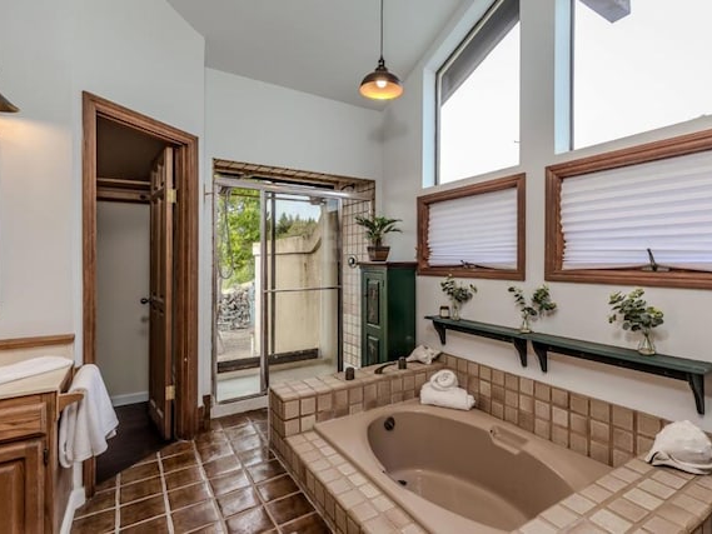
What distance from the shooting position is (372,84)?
7.39 ft

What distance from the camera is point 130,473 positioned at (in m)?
2.39

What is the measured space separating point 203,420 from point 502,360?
7.71 feet

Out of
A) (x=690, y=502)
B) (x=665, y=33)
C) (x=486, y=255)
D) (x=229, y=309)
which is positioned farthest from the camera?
(x=229, y=309)

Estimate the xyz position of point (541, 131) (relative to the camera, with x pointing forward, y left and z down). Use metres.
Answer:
(2.29, -1.18, -0.86)

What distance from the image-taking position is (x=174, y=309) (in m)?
2.86

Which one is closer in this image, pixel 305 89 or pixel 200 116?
pixel 200 116

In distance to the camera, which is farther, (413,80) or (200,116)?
(413,80)

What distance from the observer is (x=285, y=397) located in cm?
236

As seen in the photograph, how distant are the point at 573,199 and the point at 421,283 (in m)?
1.47

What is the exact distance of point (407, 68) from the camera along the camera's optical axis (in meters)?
3.41

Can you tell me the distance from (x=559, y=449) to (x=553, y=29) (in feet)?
8.26

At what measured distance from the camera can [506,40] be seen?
2714 millimetres

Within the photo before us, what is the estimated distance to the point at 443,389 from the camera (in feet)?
8.73

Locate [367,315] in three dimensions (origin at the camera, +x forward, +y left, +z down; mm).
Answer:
(3397, -110, 447)

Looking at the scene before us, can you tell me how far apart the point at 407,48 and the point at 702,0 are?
6.49ft

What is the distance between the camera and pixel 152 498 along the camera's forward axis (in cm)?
214

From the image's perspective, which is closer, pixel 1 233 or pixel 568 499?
pixel 568 499

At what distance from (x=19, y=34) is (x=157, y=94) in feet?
2.23

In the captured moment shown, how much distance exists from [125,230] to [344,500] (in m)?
3.14

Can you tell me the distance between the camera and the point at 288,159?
135 inches

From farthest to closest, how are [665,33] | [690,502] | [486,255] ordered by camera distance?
[486,255], [665,33], [690,502]

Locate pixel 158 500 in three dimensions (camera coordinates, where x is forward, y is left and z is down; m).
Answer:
(2.12, 1.09, 1.30)
